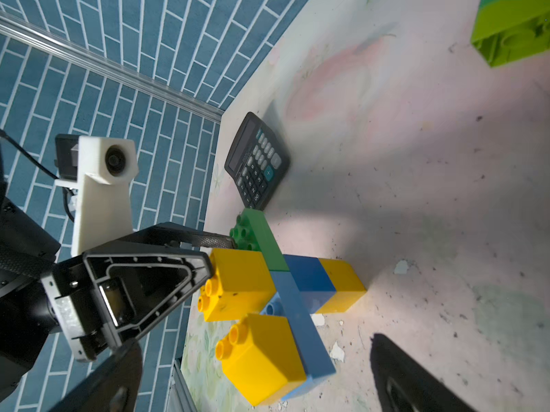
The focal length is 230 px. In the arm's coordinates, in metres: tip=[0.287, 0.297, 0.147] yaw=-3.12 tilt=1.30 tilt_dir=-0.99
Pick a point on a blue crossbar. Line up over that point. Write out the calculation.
Blue crossbar: pixel (302, 321)
Going straight down, the gripper lands at: (436, 348)
Gap right in the image ≈ -0.026 m
Gap up in the image ≈ 0.014 m
Image right, in the arm's axes = (cos(yaw), sin(yaw)) = (cos(-3.12), sin(-3.12)) = (-1.000, -0.022)
Image up, in the arm's axes = (-sin(yaw), cos(yaw)) = (0.022, -1.000)
Move = gap right · image right + gap up · image up = -0.026 · (-1.000, -0.022) + 0.014 · (0.022, -1.000) = (0.026, -0.013) m
Goal = tip + move = (0.287, 0.297) + (0.026, -0.013) = (0.313, 0.284) m
Length of the move = √(0.026² + (-0.013)²) = 0.029 m
Lined up already (within 0.02 m)? 0.029 ≥ 0.02, so no
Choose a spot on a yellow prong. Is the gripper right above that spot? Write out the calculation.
Yellow prong: pixel (238, 281)
Going straight down, the gripper lands at: (436, 348)
Gap right in the image ≈ -0.035 m
Gap up in the image ≈ 0.033 m
Image right, in the arm's axes = (cos(yaw), sin(yaw)) = (cos(-3.12), sin(-3.12)) = (-1.000, -0.022)
Image up, in the arm's axes = (-sin(yaw), cos(yaw)) = (0.022, -1.000)
Move = gap right · image right + gap up · image up = -0.035 · (-1.000, -0.022) + 0.033 · (0.022, -1.000) = (0.036, -0.032) m
Goal = tip + move = (0.287, 0.297) + (0.036, -0.032) = (0.323, 0.265) m
Length of the move = √(0.036² + (-0.032)²) = 0.048 m
Lined up (within 0.02 m)? 0.048 ≥ 0.02, so no
